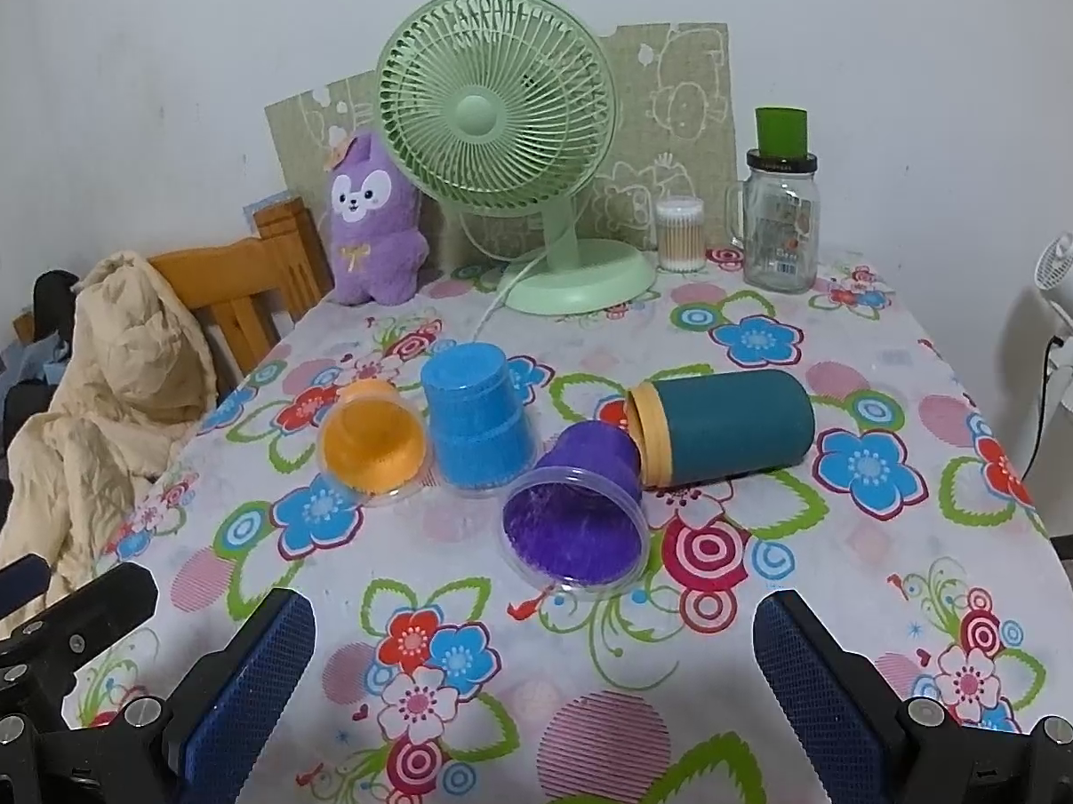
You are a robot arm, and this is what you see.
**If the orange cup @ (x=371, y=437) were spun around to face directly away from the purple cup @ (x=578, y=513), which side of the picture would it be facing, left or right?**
left

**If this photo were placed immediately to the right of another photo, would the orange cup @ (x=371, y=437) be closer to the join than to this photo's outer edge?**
yes

